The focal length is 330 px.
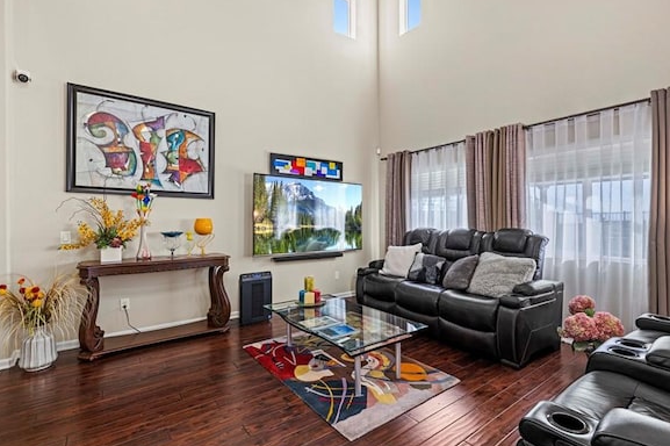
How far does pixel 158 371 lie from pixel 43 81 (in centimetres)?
275

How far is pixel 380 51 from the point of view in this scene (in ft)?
18.2

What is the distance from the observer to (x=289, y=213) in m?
4.37

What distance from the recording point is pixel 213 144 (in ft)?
12.9

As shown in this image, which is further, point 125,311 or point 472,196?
point 472,196

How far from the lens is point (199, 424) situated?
6.46 ft

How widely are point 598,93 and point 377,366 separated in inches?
127

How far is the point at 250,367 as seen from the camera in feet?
8.91

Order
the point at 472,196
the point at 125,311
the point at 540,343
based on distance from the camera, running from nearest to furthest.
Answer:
the point at 540,343 → the point at 125,311 → the point at 472,196

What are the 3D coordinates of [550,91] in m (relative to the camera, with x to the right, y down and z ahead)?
(2.26, -1.37, 3.42)

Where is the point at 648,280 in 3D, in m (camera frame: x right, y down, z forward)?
(2.63, 0.48, 2.72)

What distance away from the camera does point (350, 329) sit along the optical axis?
2551 millimetres

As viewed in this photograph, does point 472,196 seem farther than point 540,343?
Yes

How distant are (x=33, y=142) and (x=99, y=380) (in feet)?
7.04

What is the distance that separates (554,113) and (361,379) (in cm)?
322

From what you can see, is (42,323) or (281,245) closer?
(42,323)

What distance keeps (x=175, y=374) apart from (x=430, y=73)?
15.4 feet

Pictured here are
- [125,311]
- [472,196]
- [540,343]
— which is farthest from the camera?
[472,196]

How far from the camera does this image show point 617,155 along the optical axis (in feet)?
9.67

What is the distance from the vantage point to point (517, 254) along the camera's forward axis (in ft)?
10.6

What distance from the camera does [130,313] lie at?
11.3 feet

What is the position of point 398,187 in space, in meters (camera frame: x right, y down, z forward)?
(0.98, -0.54, 5.05)

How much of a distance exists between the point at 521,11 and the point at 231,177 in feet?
12.5
